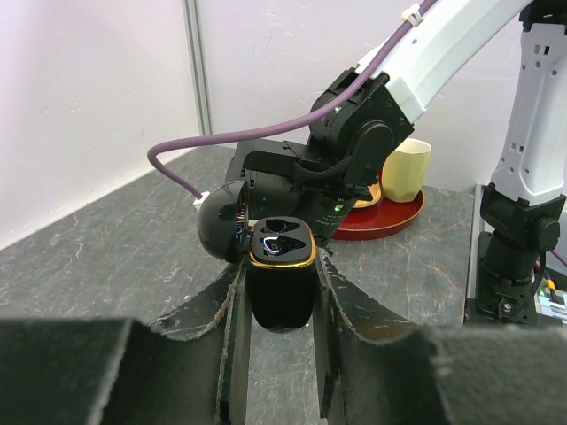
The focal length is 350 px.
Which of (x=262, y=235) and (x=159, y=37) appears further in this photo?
(x=159, y=37)

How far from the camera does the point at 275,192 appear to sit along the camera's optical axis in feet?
0.955

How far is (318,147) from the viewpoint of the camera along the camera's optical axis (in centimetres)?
31.6

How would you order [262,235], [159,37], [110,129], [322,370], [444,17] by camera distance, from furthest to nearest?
[159,37], [110,129], [444,17], [262,235], [322,370]

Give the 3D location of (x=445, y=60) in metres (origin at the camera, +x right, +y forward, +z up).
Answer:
(0.127, 0.280, 0.125)

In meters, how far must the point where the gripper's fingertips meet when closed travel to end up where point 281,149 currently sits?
0.167

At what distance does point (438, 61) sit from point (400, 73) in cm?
3.6

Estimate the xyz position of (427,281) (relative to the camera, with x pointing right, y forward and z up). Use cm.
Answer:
(20.5, 51.0, -9.9)

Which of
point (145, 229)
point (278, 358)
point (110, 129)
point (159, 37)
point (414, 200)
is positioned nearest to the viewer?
point (278, 358)

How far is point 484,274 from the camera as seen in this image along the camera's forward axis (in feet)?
1.653

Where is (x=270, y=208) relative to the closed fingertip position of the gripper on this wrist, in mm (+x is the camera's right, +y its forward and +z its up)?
(-14, 147, 23)

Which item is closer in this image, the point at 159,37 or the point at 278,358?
the point at 278,358

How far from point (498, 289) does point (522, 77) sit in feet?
0.905

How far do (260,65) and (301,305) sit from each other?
83.5 cm

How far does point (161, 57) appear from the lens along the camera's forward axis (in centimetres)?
82.3

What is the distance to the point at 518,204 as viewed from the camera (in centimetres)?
42.2

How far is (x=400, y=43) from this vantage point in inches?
11.16

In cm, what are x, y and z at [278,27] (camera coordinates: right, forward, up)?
(-2.3, 79.2, 42.8)

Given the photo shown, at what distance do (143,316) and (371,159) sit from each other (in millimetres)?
356

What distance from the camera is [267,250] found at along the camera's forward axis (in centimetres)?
12.4

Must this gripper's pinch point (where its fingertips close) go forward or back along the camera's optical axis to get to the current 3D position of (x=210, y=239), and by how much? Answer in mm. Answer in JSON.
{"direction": "back", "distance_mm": 26}

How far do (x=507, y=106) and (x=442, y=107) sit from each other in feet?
0.386

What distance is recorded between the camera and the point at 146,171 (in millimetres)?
837

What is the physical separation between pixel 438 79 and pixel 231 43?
2.328 feet

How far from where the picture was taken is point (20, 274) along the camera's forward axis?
524 mm

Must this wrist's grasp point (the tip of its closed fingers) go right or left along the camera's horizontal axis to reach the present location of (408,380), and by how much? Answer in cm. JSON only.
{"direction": "right", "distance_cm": 1.7}

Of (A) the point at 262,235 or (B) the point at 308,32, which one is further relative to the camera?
(B) the point at 308,32
